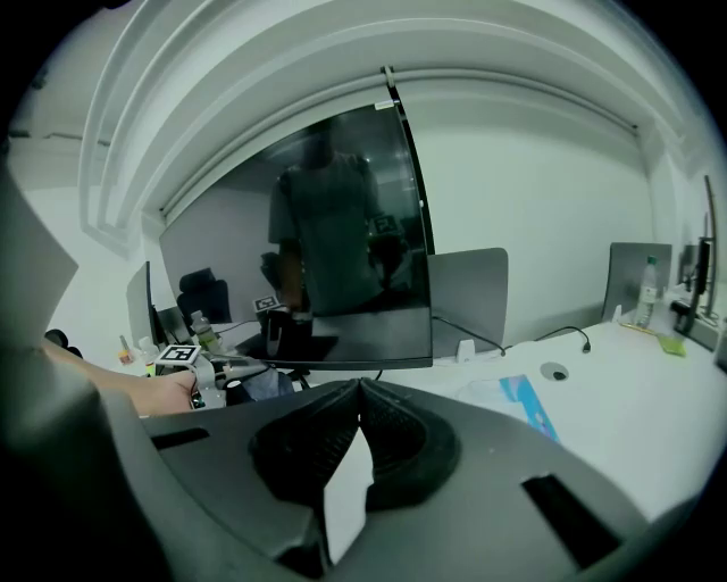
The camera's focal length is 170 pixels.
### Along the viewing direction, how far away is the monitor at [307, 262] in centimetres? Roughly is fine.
23 cm

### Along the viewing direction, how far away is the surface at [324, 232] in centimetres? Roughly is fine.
21 cm

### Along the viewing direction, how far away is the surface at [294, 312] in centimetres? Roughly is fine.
26 cm

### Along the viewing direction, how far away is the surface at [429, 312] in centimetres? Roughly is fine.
22 cm

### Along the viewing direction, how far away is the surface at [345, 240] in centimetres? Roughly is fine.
21 cm

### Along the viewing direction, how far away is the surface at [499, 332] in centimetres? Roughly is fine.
33 cm

